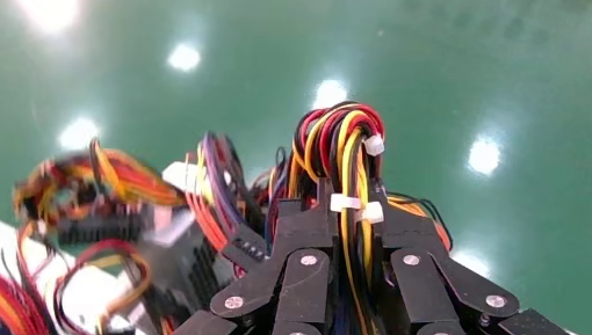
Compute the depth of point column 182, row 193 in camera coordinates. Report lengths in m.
Measured from the camera, point column 182, row 193 is 0.375 meters away.
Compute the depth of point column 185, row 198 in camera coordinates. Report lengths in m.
Measured from the camera, point column 185, row 198 is 0.367 meters away.
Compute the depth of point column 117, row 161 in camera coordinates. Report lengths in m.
Measured from the camera, point column 117, row 161 is 0.361 meters away.
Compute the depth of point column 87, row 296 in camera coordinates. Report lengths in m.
Measured from the camera, point column 87, row 296 is 0.427 meters away.
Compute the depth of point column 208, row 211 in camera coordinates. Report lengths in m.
Measured from the camera, point column 208, row 211 is 0.335 meters away.
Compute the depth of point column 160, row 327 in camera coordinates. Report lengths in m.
Measured from the camera, point column 160, row 327 is 0.336 meters away.
